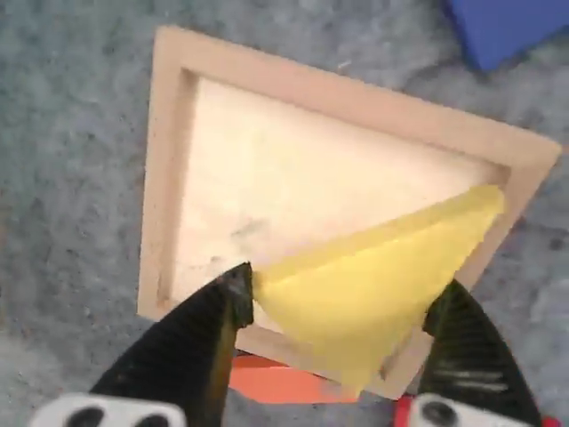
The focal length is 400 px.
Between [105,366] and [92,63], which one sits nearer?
[92,63]

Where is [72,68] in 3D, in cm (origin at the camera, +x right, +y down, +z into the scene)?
(-6.9, -4.7, 13.4)

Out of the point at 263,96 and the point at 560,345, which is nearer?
the point at 263,96

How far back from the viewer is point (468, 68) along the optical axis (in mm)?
122

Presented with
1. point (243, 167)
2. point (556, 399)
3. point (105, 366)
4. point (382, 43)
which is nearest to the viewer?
point (382, 43)

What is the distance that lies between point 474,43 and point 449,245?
5.6cm

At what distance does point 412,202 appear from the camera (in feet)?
0.451

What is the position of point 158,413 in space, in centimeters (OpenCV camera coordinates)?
(-2.2, 3.7, 7.3)

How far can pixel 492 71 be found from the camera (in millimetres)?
121

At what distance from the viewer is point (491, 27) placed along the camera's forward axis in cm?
10.7

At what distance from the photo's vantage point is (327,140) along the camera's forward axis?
0.133 meters

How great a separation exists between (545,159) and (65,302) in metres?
0.209

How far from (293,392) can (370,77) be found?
14.6 centimetres

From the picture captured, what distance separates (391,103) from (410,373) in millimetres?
114

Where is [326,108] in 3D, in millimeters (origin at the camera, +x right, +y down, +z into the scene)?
(15, -31, 125)

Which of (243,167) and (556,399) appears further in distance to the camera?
(556,399)

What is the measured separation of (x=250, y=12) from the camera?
0.387ft

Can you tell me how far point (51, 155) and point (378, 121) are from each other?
0.403ft

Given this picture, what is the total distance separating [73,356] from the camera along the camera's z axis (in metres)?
0.216

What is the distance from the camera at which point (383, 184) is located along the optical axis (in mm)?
137

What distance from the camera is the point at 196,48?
0.121 m

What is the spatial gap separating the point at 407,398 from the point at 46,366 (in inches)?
7.53

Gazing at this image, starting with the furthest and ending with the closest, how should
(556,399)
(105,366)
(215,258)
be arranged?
(105,366)
(556,399)
(215,258)
